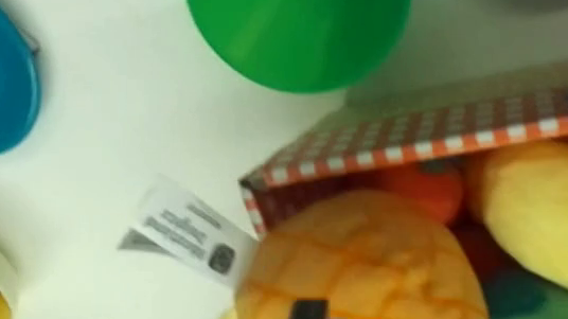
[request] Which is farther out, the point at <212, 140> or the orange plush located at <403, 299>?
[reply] The point at <212, 140> is further away.
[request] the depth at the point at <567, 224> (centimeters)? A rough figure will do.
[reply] It's roughly 27 centimeters from the lens.
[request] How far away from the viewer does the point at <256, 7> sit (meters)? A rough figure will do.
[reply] I'd estimate 0.33 meters.
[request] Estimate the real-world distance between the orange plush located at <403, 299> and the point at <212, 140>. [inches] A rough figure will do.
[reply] It's about 7 inches.
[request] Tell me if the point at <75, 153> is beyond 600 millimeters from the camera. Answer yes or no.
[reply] no
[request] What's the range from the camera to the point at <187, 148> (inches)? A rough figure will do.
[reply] Close to 16 inches.
